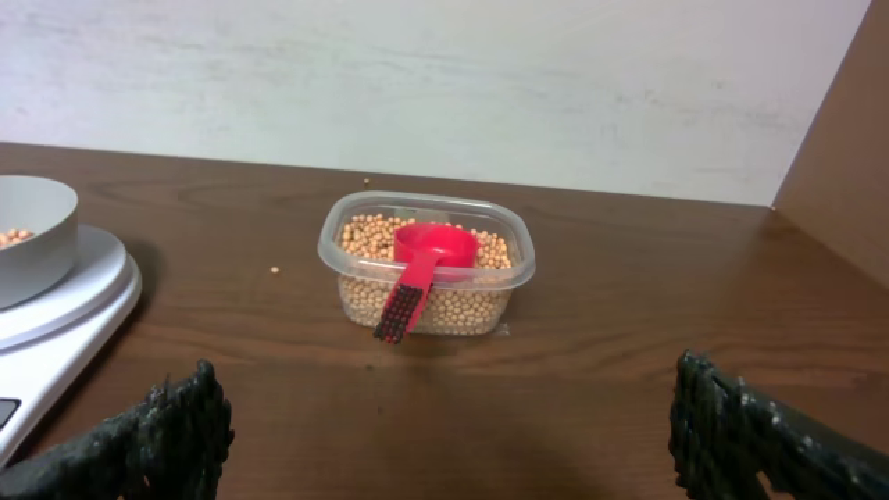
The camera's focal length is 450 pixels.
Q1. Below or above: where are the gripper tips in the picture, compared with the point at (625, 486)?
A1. Above.

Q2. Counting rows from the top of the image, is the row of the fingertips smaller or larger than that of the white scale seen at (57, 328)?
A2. Larger.

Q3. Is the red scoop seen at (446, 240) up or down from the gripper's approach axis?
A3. Down.

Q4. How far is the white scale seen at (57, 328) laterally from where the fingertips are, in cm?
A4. Left 24.1 centimetres.

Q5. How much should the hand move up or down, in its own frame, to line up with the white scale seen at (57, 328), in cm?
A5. Down 9.1 centimetres.

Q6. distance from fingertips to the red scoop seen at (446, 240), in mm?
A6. 263 millimetres.

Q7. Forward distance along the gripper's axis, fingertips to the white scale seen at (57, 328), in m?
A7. 0.160 metres.

